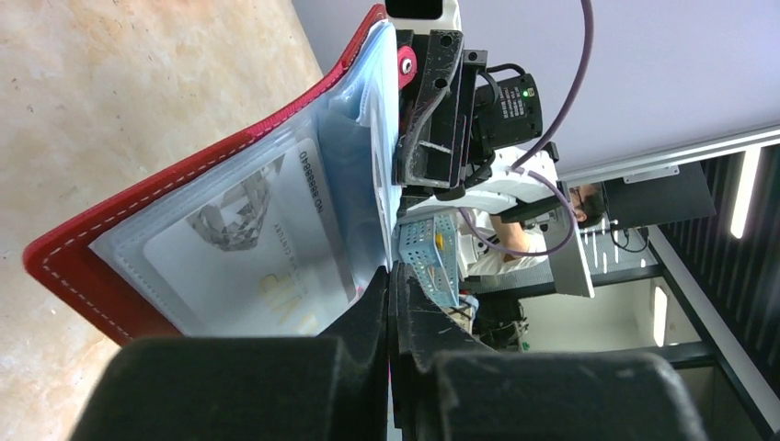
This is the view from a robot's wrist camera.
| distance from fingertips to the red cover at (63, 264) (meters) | 0.097 |
